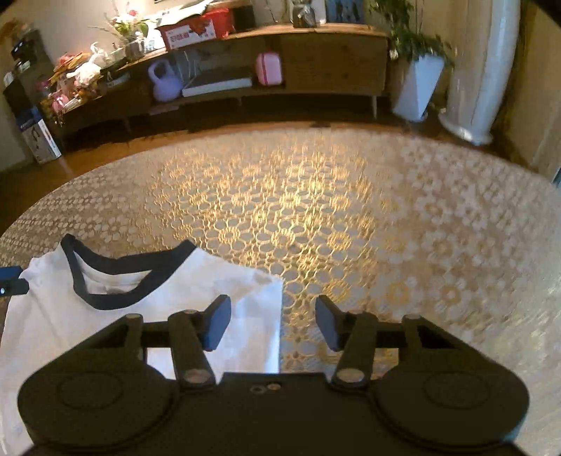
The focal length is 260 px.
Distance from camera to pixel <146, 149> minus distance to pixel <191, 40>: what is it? Roughly 33.8 cm.
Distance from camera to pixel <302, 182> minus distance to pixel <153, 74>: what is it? Roughly -84.3 cm.
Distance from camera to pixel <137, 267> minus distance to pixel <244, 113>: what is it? Roughly -111.7 cm.
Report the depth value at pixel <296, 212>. Roughly 23.7 cm.
